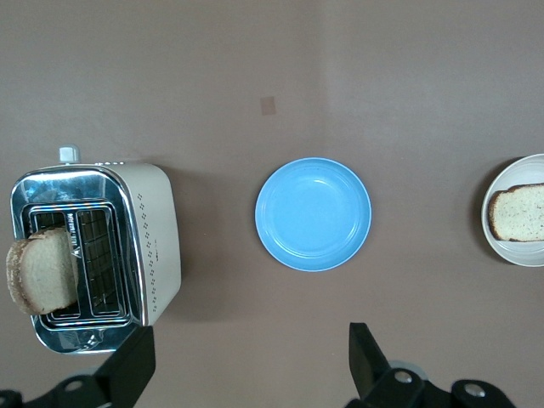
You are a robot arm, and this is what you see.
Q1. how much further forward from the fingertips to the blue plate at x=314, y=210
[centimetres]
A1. That'd be 42.0 centimetres.

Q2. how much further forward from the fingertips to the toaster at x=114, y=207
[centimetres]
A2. That'd be 24.3 centimetres.

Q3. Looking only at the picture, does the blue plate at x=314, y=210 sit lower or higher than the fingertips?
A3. The blue plate at x=314, y=210 is higher in the picture.

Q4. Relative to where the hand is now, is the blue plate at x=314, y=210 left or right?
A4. My answer: right.

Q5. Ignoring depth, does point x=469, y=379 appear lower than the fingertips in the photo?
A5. Yes.

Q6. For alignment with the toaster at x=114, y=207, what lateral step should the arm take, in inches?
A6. That's 7.4 inches to the left.

